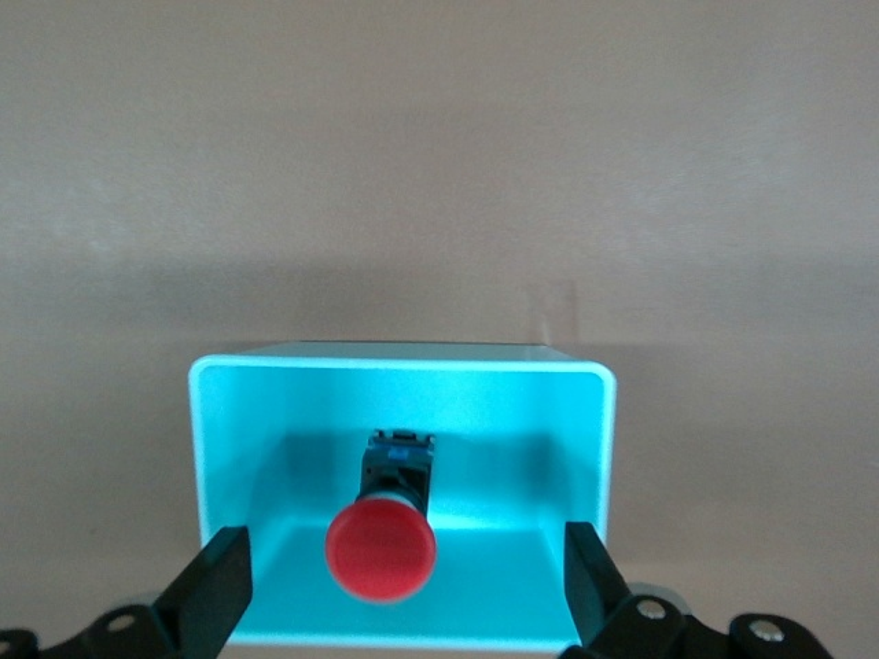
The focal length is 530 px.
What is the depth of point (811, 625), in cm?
27.0
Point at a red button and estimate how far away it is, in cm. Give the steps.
Location: (379, 538)
Opposite edges: (326, 550), (436, 550)
Apparent size = 436 - 326 = 110 px
Real size ≈ 3.8 cm
Distance from the camera = focal length × real size / apparent size = 530 × 3.8 / 110 = 18.3 cm
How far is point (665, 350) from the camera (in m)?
0.249
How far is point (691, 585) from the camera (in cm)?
26.8
